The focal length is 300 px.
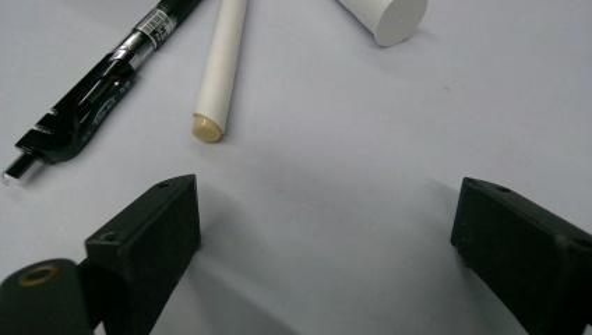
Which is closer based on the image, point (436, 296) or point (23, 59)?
point (436, 296)

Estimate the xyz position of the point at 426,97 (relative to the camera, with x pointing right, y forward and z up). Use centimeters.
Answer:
(5.6, 13.0, 3.0)

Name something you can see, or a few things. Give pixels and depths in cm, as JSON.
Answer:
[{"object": "black pen", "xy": [90, 105], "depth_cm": 11.6}, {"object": "white stick", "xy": [222, 69], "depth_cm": 12.2}]

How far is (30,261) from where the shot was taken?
9.6 centimetres

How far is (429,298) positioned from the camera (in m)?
0.092

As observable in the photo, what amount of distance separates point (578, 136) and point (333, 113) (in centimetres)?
9.8

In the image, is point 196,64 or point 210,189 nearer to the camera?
point 210,189

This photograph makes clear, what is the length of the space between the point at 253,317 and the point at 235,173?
49 mm

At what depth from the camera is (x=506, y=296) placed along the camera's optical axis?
6.7 cm

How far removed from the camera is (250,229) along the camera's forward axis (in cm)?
10.2

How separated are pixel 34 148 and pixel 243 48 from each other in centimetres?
9.2

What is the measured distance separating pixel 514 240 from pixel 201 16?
0.161 m

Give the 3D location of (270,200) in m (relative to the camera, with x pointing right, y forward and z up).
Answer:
(-0.009, 0.107, -0.012)

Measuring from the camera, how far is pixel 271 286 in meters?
0.093

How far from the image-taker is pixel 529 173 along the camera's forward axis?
0.112 meters

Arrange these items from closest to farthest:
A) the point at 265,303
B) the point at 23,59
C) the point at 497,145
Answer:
the point at 265,303
the point at 497,145
the point at 23,59

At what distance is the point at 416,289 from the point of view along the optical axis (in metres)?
0.093

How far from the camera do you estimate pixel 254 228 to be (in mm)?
102
